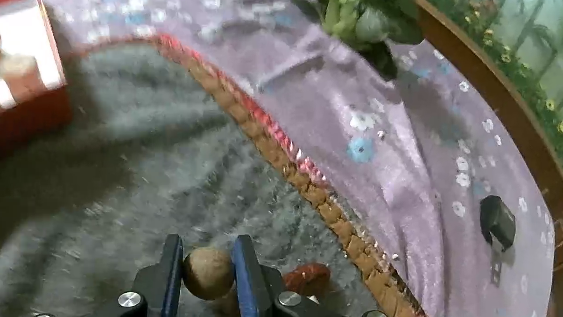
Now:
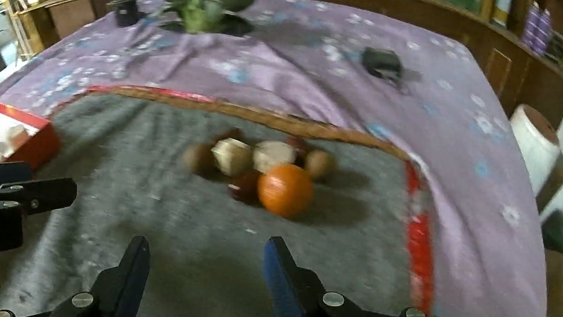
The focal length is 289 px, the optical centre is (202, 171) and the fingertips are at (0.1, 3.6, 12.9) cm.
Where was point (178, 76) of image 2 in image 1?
[284, 90]
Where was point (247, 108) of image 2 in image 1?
[354, 226]
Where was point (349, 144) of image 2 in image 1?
out of view
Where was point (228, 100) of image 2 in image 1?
[336, 194]
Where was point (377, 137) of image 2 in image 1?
out of view
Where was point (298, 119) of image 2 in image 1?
[396, 281]
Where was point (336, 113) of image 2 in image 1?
[435, 291]
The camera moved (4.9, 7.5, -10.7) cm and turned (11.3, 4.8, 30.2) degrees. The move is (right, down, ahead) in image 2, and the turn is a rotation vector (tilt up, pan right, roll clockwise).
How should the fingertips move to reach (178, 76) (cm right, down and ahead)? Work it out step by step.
In image 1: (284, 90)
Lens distortion: small
Corrected for the turn = (284, 90) rotated by (-11.3, -4.8, -30.2) degrees = (222, 125)
Disparity in y = 125 - 76 = 49 px
Pixels from centre = 125 - 171 = -46 px
Depth = (focal length * move down - pixels from centre * move ahead) / disparity = (289 * 7.5 - (-46) * (-10.7)) / 49 = (2167.5 - 492.2) / 49 = 1675.3 / 49 = 34.2 cm
Right of the camera ≈ -3.1 cm
Down from the camera ≈ -11.8 cm
Offset = (right, down, depth) - fingertips = (-3.1, -11.8, 34.2) - (0.1, 3.6, 12.9) = (-3.2, -15.4, 21.3) cm
Is that point where the fingertips would close? no
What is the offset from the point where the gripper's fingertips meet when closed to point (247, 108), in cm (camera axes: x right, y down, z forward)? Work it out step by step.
In image 1: (354, 226)
Lens distortion: too large to triangulate
Estimated depth ≈ 26.5 cm
Right of the camera = (x - centre x) * depth / focal length = (247 - 202) * 26.5 / 289 = 4.1 cm
Down from the camera = (y - centre y) * depth / focal length = (108 - 171) * 26.5 / 289 = -5.8 cm
Offset = (right, down, depth) - fingertips = (4.1, -5.8, 26.5) - (0.1, 3.6, 12.9) = (4.0, -9.4, 13.6) cm
Is that point where the fingertips would close? no
